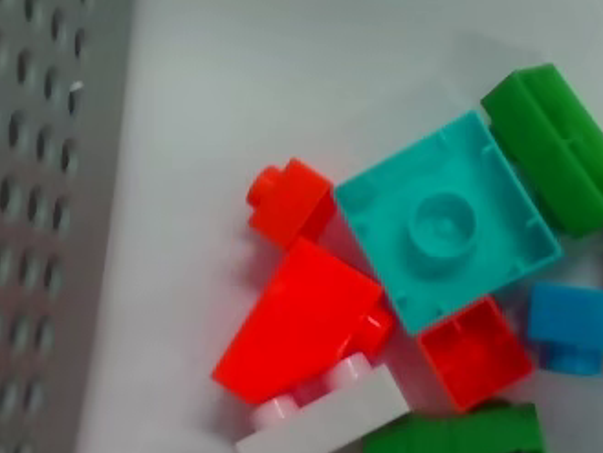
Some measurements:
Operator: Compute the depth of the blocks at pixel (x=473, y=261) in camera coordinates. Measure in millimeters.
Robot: 206 millimeters.
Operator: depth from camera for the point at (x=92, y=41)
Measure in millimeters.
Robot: 198 millimeters.
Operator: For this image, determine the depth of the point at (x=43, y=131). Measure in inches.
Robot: 7.1 inches.
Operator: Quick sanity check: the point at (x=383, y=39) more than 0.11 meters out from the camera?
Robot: Yes.
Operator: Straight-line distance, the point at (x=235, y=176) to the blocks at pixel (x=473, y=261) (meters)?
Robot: 0.051 meters.
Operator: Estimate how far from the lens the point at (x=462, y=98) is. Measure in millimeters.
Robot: 218 millimeters.
